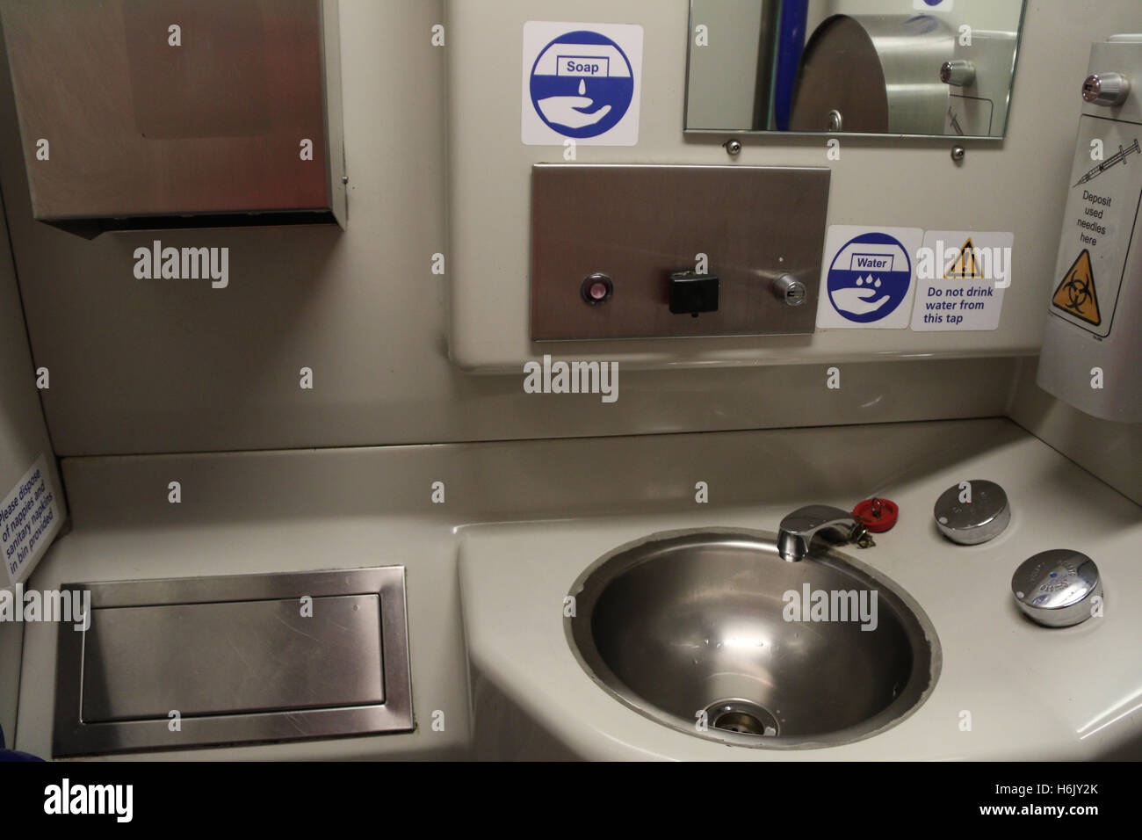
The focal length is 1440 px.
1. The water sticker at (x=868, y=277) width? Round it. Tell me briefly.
The water sticker at (x=868, y=277): about 3 inches.
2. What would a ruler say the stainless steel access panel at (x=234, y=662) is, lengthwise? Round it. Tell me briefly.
Estimated 11 inches.
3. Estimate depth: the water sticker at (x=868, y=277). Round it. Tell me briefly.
Around 44 inches.
